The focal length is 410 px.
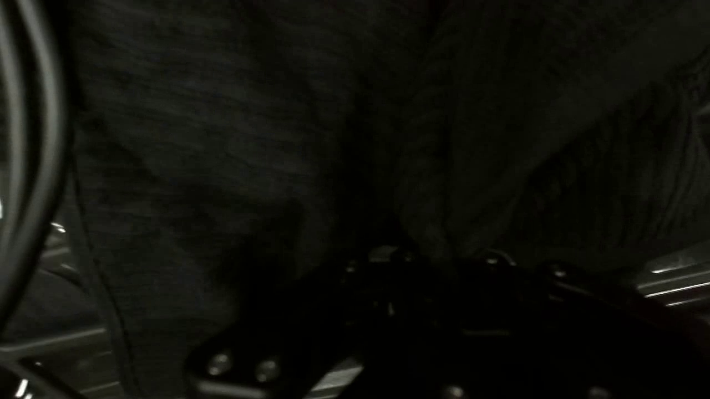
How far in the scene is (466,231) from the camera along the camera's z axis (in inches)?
5.13

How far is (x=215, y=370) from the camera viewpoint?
80mm

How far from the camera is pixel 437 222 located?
0.422 ft

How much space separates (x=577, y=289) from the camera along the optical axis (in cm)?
11.2

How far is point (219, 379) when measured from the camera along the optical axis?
79 mm

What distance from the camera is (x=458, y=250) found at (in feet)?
0.44

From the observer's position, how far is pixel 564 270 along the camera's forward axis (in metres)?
0.12

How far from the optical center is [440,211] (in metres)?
0.13

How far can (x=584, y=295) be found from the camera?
0.360ft
